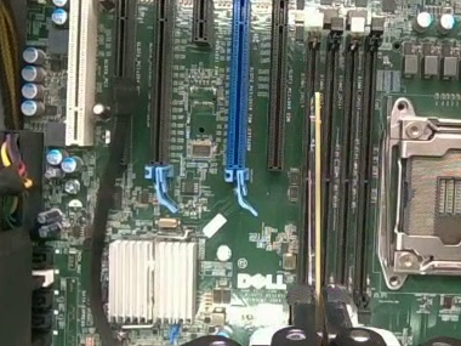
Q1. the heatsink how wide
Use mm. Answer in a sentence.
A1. The width of the heatsink is 45 mm.

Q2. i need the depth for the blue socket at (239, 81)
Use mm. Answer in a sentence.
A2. The blue socket at (239, 81) sits 250 mm from the camera.

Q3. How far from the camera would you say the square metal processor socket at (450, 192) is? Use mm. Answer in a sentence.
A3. From the viewpoint of this photo, the square metal processor socket at (450, 192) is 256 mm away.

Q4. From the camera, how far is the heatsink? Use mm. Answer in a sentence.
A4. The camera is separated from the heatsink by 252 mm.

